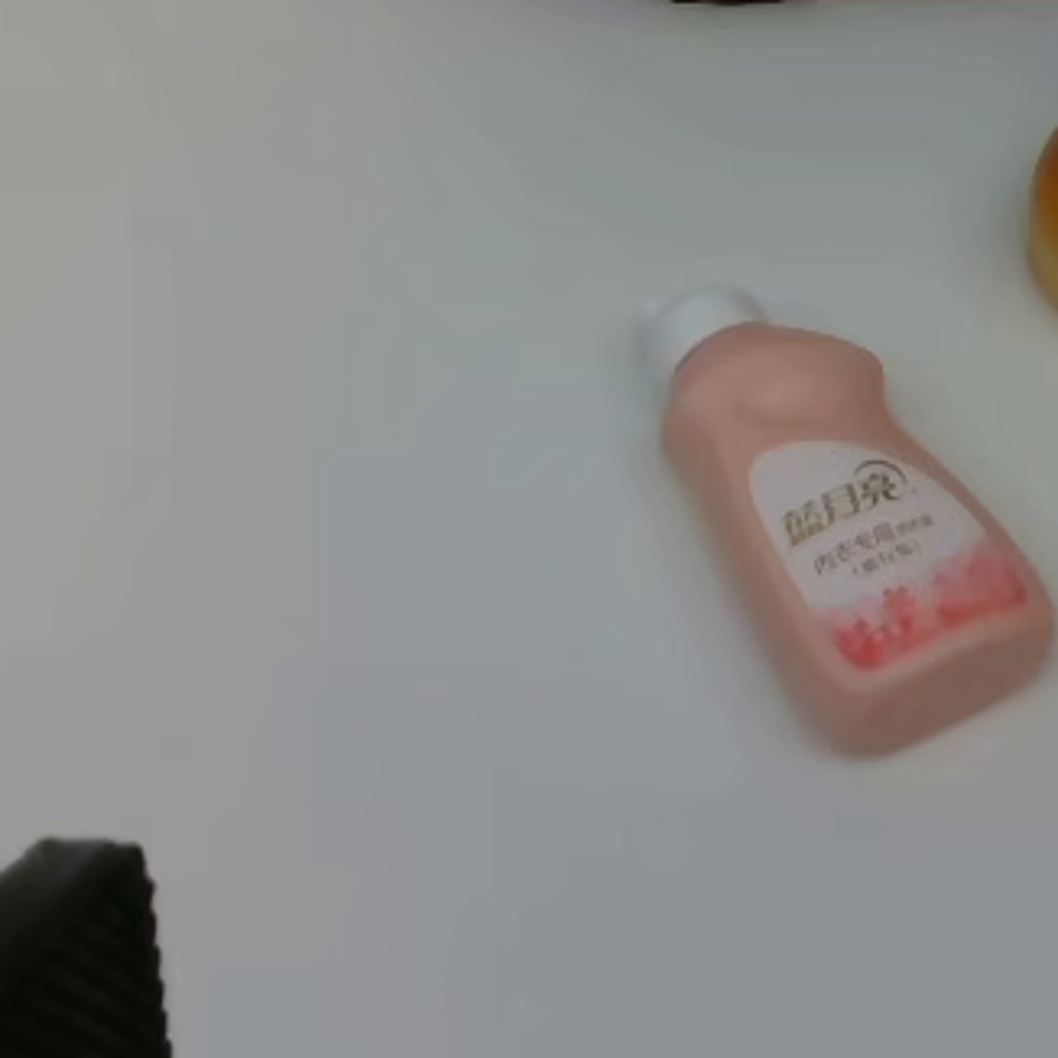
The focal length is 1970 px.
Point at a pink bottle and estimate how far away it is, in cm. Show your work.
Position in the image: (903, 611)
Edge pixels: (728, 555), (927, 454)
Apparent size = √((927 - 728)² + (555 - 454)²) = 223 px
Real size ≈ 4.9 cm
Distance from the camera = focal length · real size / apparent size = 1970 · 4.9 / 223 = 43.3 cm
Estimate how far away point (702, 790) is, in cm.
41.2
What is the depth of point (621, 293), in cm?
48.8
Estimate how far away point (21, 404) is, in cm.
46.7
